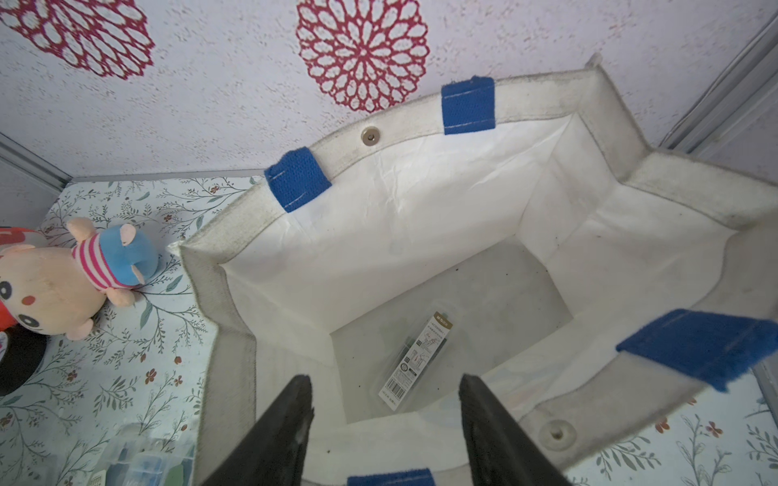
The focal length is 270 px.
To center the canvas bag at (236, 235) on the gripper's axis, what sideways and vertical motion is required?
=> 4.0 inches to the left and 0.3 inches up in the gripper frame.
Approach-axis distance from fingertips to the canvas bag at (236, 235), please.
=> 4.0 inches or so.
